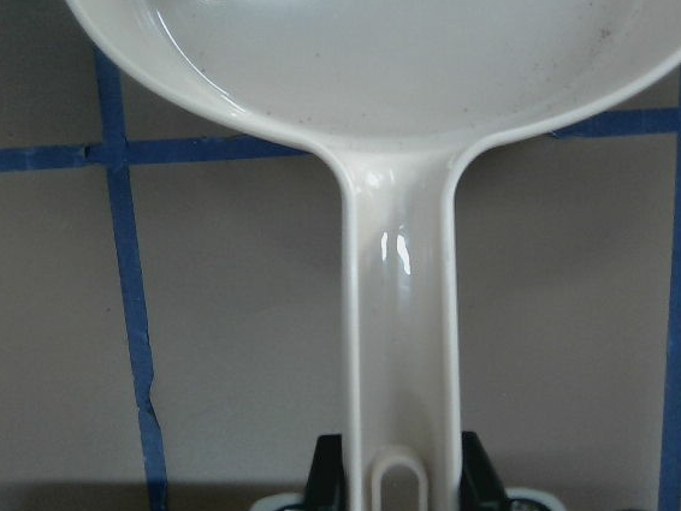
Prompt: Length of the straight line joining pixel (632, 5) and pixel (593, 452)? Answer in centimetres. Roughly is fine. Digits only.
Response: 18

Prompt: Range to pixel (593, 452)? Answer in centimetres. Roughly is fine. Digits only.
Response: 25

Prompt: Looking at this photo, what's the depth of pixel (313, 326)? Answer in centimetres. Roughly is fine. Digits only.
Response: 25

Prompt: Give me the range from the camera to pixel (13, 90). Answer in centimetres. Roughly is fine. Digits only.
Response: 24

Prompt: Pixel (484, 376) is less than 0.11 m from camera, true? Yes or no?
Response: No.

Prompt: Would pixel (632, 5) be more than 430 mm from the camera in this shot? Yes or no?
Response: No.

